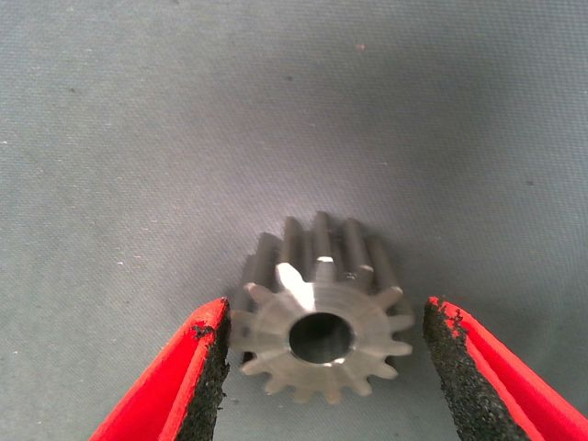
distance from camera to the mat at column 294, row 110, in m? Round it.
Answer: Its depth is about 0.09 m.
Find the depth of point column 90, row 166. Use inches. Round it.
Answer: I'd estimate 4 in.
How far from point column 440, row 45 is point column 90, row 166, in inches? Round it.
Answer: Approximately 4 in.
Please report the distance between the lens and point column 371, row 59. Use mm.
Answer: 82 mm.
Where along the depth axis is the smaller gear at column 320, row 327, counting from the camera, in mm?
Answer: 90 mm.
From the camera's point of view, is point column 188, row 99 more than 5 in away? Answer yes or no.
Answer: No.
